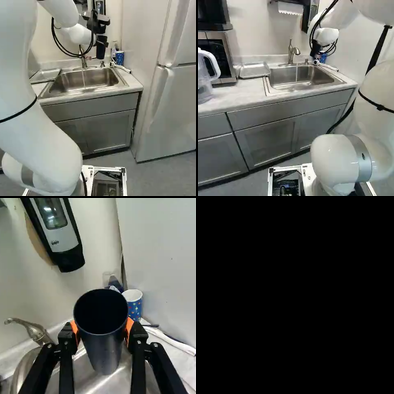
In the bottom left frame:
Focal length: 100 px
> What is the depth value of the blue patterned cup near <135, 308>?
[A] 734 millimetres
[B] 386 millimetres
[B]
> What is the depth value of the spot at pixel <12, 306>?
[A] 180 millimetres
[B] 360 millimetres
[C] 719 millimetres
[B]
> What is the depth value of the spot at pixel <129, 248>?
[A] 683 millimetres
[B] 99 millimetres
[C] 188 millimetres
[D] 358 millimetres
[D]
> What is the depth value of the spot at pixel <133, 299>?
[A] 385 millimetres
[B] 221 millimetres
[A]
